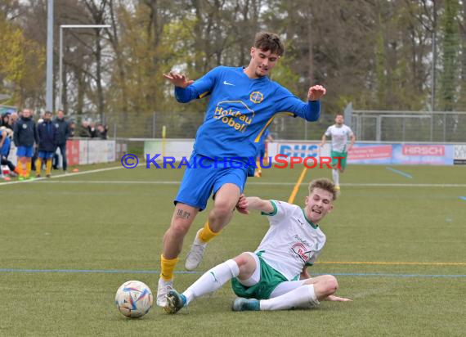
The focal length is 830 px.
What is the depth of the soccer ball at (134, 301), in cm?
576.2
